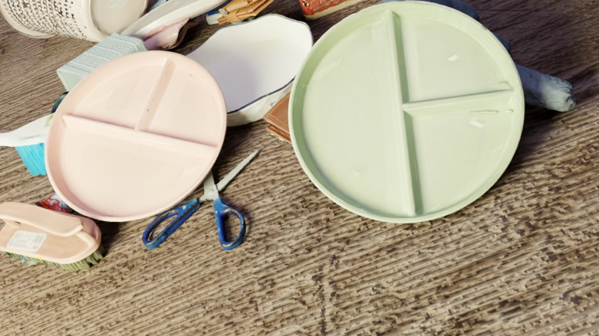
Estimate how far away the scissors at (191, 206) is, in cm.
78.9
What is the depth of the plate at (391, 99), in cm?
70.1
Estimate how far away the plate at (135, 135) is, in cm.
84.9
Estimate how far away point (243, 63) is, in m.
0.92
